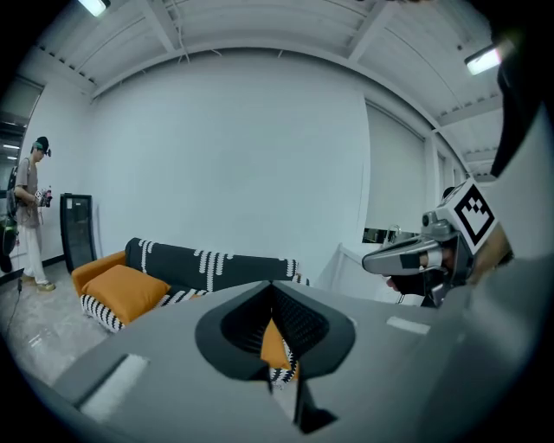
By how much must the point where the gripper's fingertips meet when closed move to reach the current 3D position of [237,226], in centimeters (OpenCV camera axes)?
(-29.7, -1.1, 85.4)

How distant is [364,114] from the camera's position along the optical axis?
0.979m

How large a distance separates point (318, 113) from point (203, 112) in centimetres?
99.5

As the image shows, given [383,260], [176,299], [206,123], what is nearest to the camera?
[383,260]

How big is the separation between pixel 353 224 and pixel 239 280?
105.9 cm

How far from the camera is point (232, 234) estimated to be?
37.98 inches

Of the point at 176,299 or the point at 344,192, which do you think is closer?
the point at 176,299

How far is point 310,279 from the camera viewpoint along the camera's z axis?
3.517ft

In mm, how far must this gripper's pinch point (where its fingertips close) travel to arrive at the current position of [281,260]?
909

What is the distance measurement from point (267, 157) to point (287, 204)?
1.281 feet

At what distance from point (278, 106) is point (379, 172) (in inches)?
45.83

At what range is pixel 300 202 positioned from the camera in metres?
0.996

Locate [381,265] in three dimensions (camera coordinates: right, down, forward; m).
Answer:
(0.136, 0.058, 0.138)

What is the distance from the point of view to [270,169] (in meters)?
0.950

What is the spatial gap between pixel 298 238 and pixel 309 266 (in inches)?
10.96

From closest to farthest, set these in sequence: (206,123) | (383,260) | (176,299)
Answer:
(383,260), (176,299), (206,123)

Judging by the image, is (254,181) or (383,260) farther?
(254,181)

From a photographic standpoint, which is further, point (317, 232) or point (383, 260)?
point (317, 232)

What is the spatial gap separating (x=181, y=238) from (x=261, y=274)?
0.711m

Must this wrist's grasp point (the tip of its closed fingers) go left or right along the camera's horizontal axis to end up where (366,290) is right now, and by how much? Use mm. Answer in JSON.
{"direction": "right", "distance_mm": 608}

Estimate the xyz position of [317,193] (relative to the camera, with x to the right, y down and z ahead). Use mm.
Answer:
(328, -217, 1003)

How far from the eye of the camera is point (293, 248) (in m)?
1.027

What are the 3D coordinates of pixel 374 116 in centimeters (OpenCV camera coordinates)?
(110.9, -117.9, 103.1)

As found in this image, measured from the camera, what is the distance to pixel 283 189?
3.194 ft

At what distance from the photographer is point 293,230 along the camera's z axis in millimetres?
1012

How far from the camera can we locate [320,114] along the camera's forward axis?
0.940 m

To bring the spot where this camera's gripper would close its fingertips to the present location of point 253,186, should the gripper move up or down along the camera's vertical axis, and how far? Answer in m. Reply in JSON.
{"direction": "up", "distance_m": 0.309}
